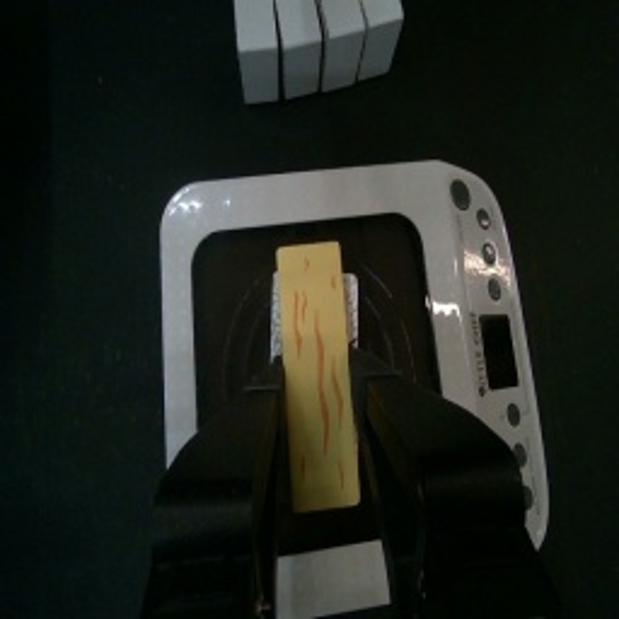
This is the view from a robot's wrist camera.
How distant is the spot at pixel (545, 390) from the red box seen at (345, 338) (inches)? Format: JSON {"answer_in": null}
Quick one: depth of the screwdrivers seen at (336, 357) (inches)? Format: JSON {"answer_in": null}
